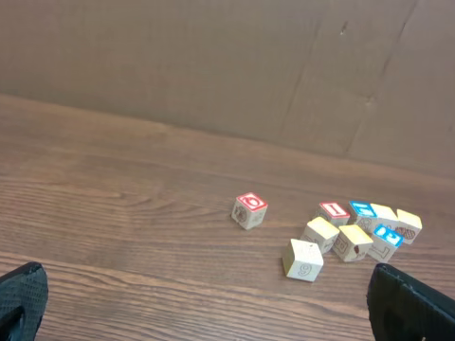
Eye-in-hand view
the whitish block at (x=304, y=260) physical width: 4 centimeters
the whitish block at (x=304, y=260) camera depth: 31 centimeters
